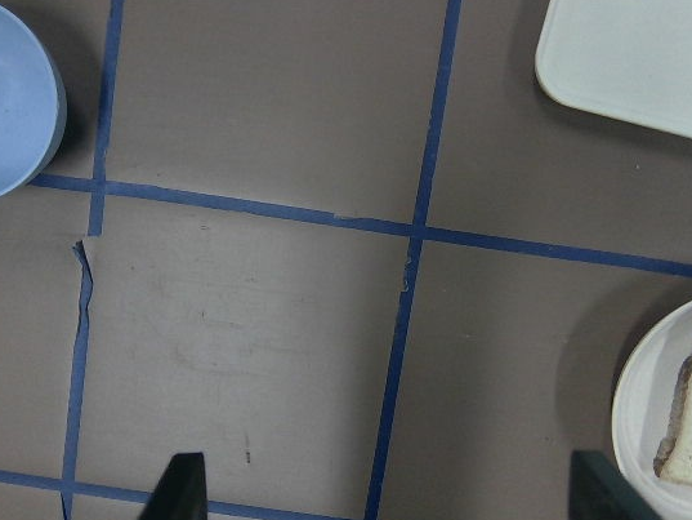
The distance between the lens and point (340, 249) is 17.7 inches.
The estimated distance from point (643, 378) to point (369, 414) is 8.3 inches.
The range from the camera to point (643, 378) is 18.1 inches.
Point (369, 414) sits 18.4 inches from the camera.
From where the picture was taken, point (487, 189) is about 17.5 inches away.
